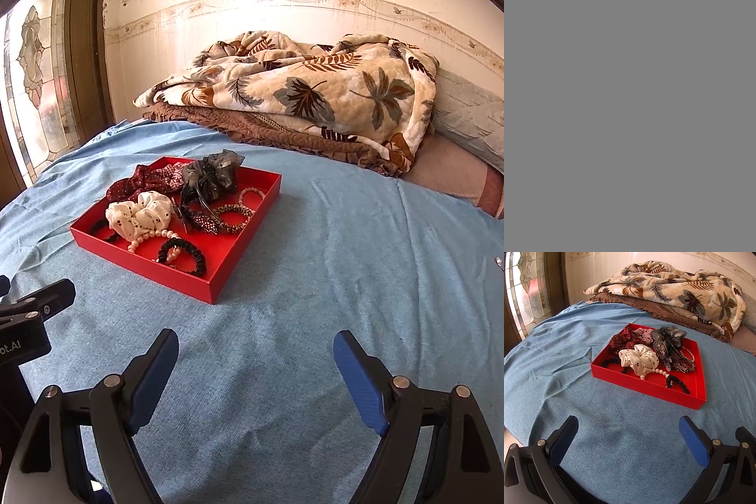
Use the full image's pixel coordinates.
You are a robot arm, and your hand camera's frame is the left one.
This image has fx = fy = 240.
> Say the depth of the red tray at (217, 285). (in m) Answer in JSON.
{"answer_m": 0.229}
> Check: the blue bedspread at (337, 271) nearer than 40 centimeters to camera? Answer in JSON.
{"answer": true}
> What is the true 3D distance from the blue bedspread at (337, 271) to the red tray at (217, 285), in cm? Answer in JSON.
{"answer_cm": 14.0}
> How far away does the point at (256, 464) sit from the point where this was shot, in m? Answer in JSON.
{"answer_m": 0.121}
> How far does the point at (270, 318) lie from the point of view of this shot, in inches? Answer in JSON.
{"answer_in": 8.6}
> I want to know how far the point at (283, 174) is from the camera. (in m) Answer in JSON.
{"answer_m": 0.437}
